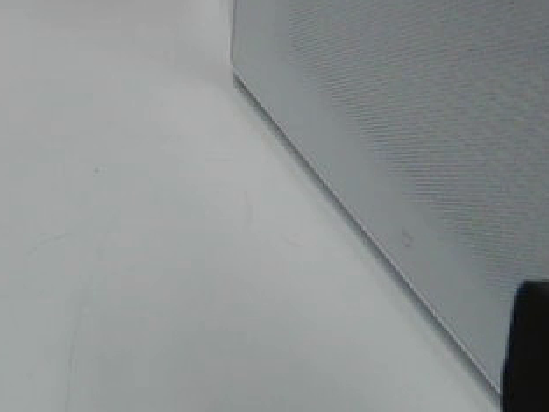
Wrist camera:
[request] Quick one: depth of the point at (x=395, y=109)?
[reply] 16.1 in
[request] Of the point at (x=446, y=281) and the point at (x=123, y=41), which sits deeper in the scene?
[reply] the point at (x=123, y=41)
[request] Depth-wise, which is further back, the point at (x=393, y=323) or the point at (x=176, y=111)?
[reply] the point at (x=176, y=111)
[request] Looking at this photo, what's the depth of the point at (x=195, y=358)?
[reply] 16.7 in
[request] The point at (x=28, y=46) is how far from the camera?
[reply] 22.3 in
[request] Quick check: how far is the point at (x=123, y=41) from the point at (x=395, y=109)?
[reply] 9.4 in
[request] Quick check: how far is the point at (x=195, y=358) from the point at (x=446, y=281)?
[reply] 4.9 in
